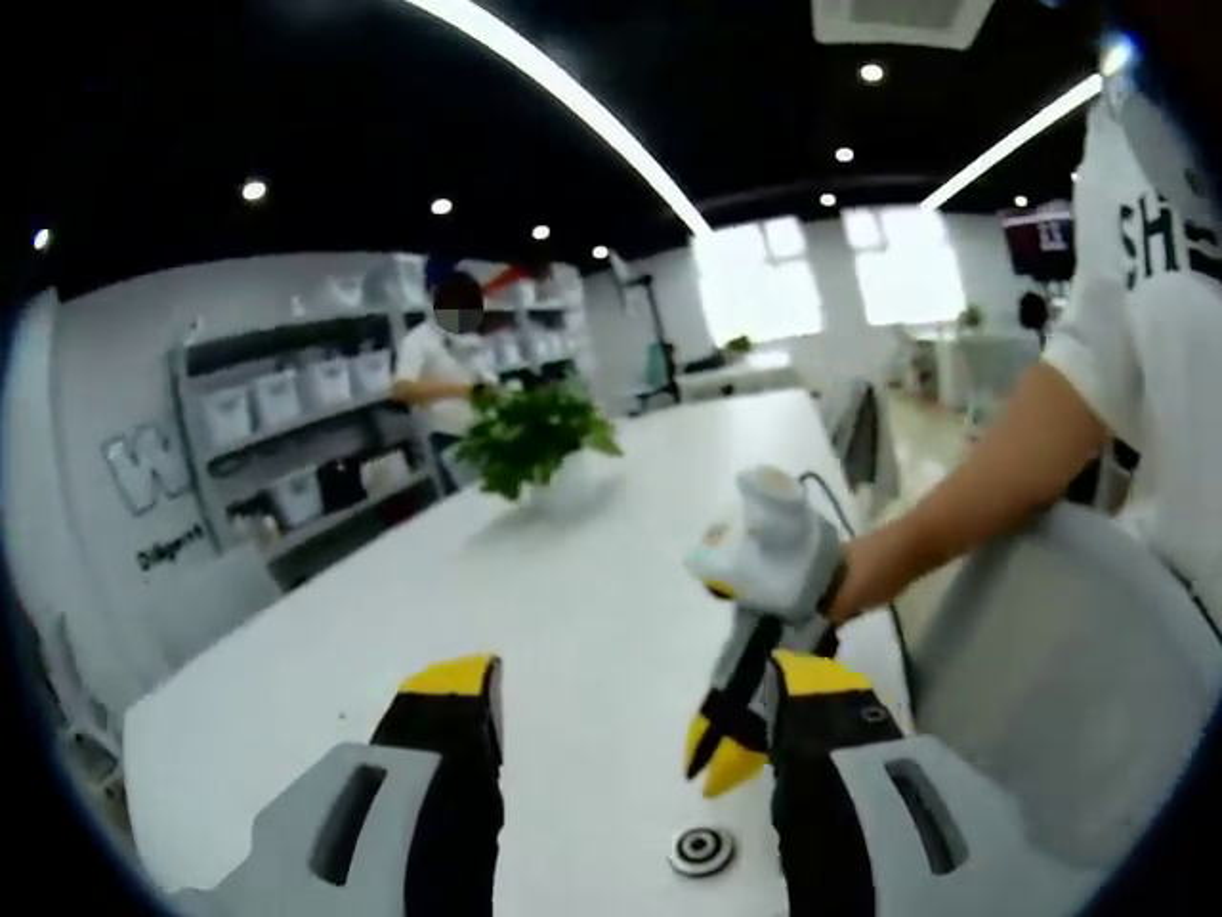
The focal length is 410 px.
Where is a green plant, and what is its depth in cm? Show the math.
Pixel: (520, 438)
Edge pixels: (464, 461), (593, 404)
Size in pixels = √((593 - 464)² + (461 - 404)²) = 141 px
True size ≈ 30.0 cm
Depth = focal length × true size / size in pixels = 410 × 30.0 / 141 = 87.2 cm
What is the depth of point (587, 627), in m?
0.477
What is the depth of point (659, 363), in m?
2.145
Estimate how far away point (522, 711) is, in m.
0.350
